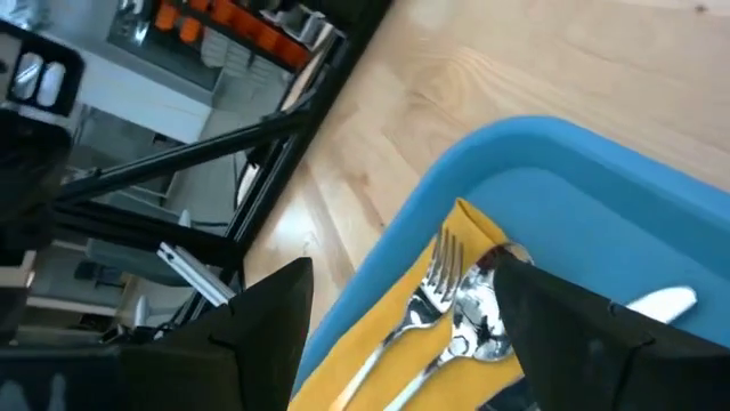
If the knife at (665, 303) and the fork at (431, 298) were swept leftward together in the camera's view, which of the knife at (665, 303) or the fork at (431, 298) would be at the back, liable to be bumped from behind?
the knife
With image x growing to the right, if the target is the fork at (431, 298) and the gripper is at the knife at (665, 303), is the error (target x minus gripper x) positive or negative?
negative
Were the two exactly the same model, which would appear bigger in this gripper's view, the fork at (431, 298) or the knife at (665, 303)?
the knife
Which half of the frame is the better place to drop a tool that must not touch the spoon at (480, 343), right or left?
left
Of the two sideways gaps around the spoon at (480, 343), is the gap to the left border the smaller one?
no
